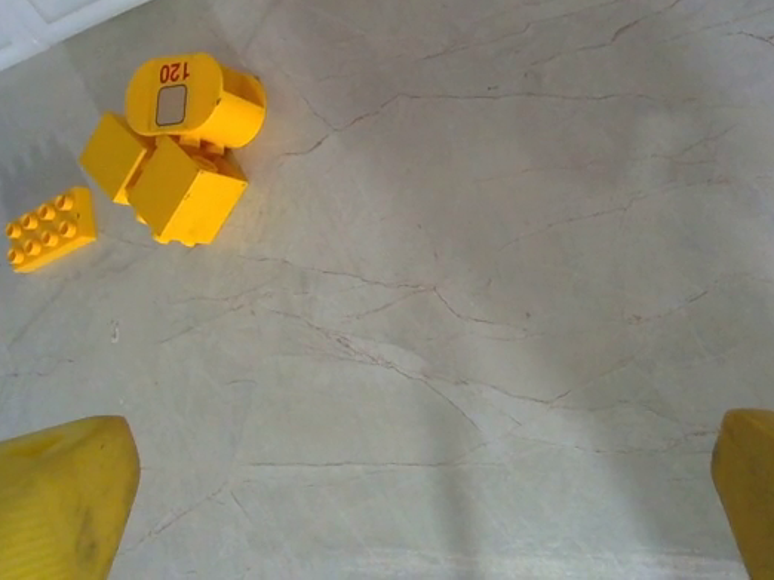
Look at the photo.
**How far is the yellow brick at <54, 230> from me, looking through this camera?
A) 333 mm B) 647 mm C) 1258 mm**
A

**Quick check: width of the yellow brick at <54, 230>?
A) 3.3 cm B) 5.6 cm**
A

